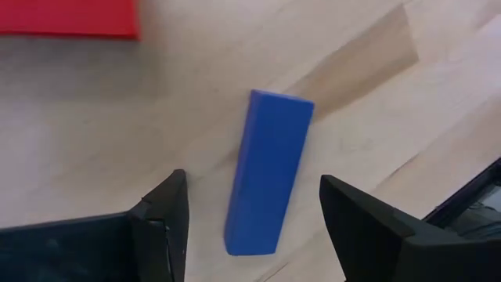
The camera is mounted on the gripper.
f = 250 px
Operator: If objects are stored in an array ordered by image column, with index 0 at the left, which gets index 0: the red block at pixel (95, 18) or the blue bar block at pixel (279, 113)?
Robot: the red block
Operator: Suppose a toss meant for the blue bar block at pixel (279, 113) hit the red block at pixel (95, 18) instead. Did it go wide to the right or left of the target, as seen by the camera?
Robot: left
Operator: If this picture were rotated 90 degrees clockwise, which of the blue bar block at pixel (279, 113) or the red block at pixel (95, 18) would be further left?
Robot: the blue bar block
